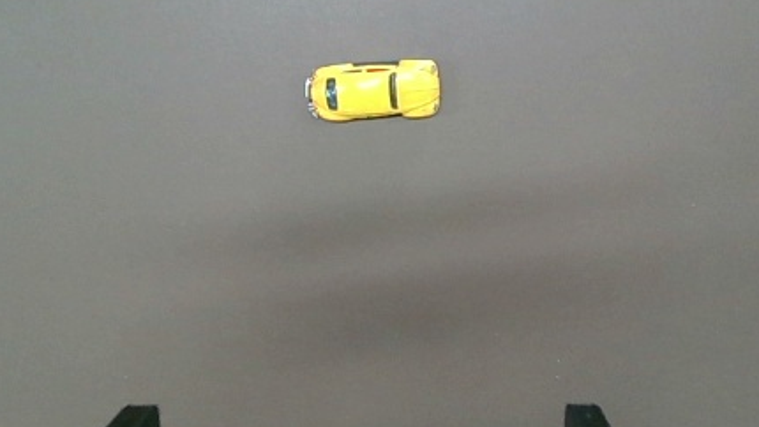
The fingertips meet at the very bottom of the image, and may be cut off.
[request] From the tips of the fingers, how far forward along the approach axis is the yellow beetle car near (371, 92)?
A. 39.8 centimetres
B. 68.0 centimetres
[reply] A
